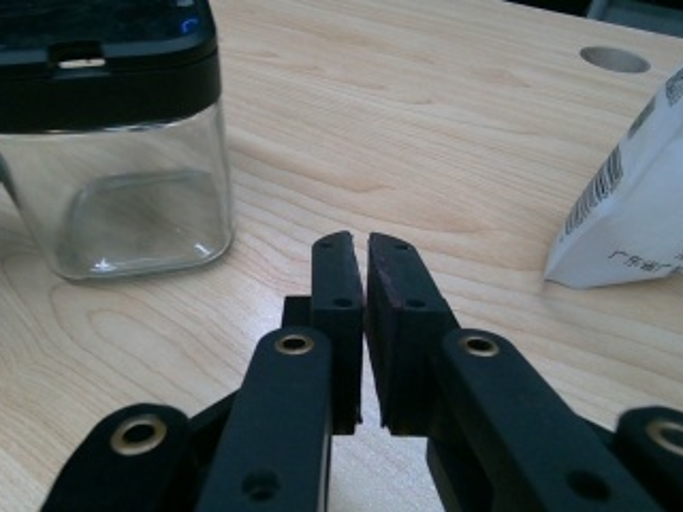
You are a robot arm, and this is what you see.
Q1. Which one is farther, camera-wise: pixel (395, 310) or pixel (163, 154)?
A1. pixel (163, 154)

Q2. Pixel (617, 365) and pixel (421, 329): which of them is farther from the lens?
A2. pixel (617, 365)

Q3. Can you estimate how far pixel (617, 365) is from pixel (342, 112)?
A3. 19.3 cm

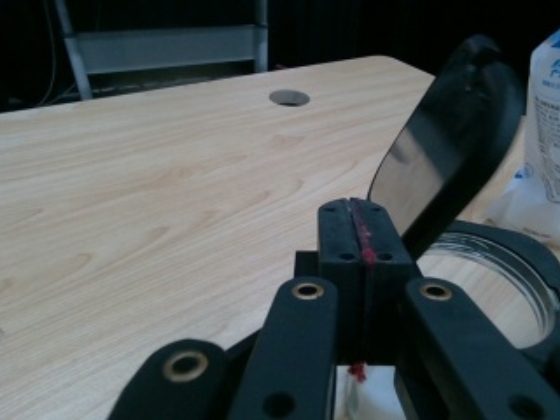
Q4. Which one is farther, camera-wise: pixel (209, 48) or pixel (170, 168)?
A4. pixel (209, 48)

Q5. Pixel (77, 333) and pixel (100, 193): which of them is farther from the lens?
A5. pixel (100, 193)

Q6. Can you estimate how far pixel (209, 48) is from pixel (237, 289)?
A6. 157.3 cm

